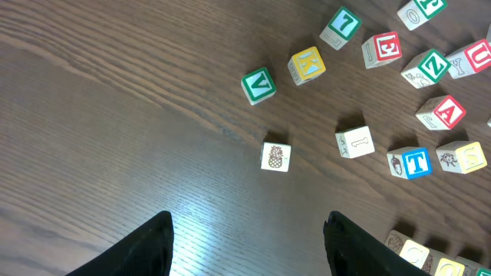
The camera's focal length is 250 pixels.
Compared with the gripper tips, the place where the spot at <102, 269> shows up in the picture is lower.
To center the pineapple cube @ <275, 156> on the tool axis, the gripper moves 0.032 m to the right and 0.067 m down.
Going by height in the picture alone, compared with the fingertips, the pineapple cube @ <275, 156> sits higher.
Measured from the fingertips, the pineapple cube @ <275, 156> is 0.184 m away.
